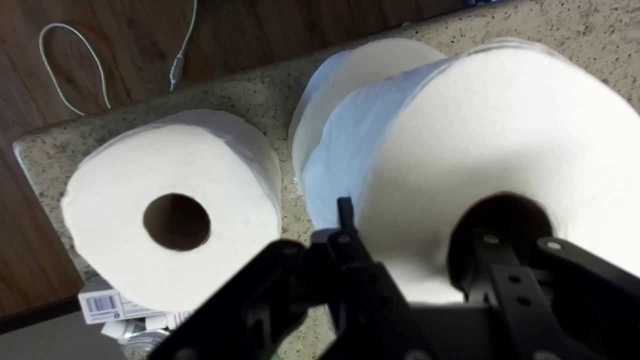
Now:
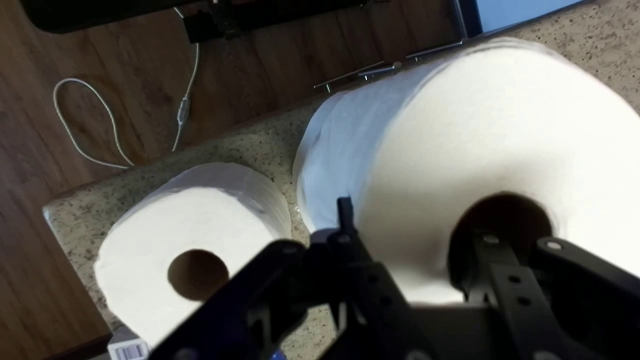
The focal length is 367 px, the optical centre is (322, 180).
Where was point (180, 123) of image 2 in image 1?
[172, 81]
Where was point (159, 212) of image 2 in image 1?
[137, 148]
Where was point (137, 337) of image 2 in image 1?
[110, 287]
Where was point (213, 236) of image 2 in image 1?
[196, 180]
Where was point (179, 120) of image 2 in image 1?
[171, 79]
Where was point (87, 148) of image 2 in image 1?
[73, 99]
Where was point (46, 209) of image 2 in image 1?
[16, 145]
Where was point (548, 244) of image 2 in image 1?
on the gripper
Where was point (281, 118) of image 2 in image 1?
[279, 67]
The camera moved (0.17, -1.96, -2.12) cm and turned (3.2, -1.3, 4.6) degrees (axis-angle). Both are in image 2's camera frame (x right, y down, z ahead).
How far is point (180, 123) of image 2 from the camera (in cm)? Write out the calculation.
Same point in image 1: (172, 81)
Lens distortion: small
Corrected for the turn = (172, 81) rotated by (-3.2, 1.3, -4.6) degrees = (177, 115)
Parallax in y = 115 - 123 = -8 px, too small to triangulate
Depth ≈ 119.3 cm
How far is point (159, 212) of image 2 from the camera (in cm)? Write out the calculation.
Same point in image 1: (137, 148)
Lens distortion: small
Corrected for the turn = (137, 148) rotated by (-3.2, 1.3, -4.6) degrees = (147, 183)
Parallax in y = 183 - 212 = -29 px
Pixels from centre = 183 - 180 = 3 px
Depth = (focal length * move down - pixels from centre * move ahead) / parallax = (367 * (-1.96) - 3 * (-2.12)) / (-29) = (-719.32 - (-6.36)) / (-29) = -712.96 / (-29) = 24.6 cm
